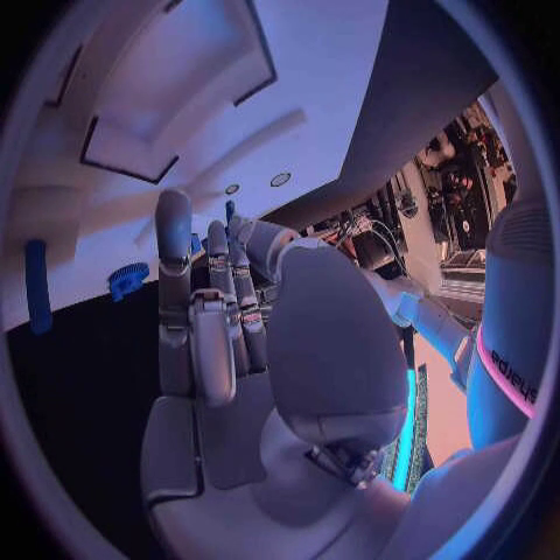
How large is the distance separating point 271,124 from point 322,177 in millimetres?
144

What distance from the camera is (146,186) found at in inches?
2.88

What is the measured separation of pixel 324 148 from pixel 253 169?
0.076 metres

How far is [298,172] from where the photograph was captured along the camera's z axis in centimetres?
15.8

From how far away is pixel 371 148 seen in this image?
0.161m

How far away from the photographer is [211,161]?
3.44 inches

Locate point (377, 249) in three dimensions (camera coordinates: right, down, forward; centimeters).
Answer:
(91.2, -21.4, 124.6)

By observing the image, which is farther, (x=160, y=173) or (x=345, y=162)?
(x=345, y=162)

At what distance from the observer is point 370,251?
127.3 cm

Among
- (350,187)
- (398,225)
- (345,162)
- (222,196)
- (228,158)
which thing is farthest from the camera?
(398,225)

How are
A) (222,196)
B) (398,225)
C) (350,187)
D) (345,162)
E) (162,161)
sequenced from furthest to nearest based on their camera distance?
(398,225), (350,187), (345,162), (222,196), (162,161)

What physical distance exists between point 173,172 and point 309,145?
11.2cm

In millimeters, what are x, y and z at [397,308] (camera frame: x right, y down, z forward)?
(365, 74, 391)

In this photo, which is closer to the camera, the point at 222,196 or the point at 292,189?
the point at 222,196

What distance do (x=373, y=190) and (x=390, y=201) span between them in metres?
0.177

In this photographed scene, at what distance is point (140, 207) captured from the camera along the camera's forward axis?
8.6 cm

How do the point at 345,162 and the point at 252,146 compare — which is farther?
the point at 345,162

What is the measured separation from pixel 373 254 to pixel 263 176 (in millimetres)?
1437

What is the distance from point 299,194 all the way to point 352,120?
0.132 meters

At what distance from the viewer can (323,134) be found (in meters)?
0.110

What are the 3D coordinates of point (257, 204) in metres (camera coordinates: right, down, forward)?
(-0.025, -0.076, 0.193)

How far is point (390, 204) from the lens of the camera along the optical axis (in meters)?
0.517

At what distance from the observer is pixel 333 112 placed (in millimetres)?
87
